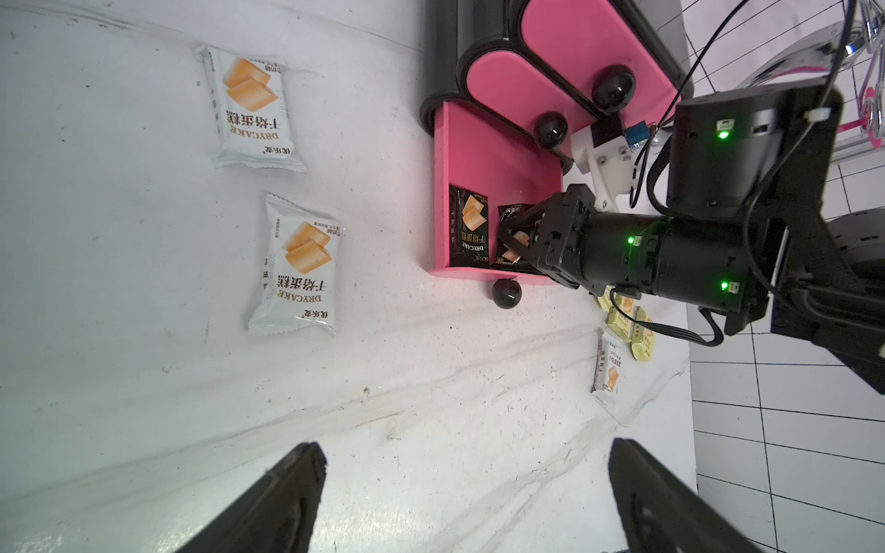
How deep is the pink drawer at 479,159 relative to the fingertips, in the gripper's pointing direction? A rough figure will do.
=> About 10 inches.
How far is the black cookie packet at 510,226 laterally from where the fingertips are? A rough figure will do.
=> Right by 2 inches.
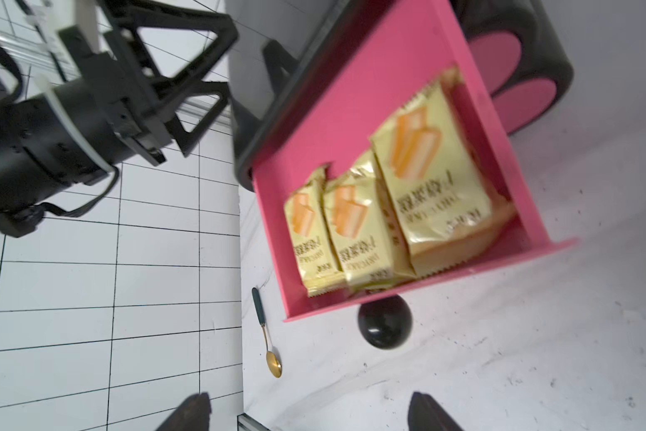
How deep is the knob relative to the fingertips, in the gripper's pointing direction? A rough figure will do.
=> About 2 inches.
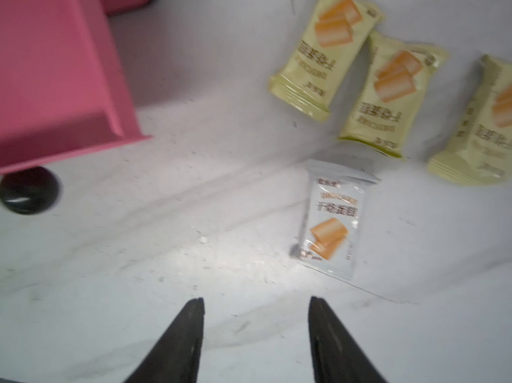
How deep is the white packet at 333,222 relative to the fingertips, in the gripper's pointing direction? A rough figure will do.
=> About 4 inches.
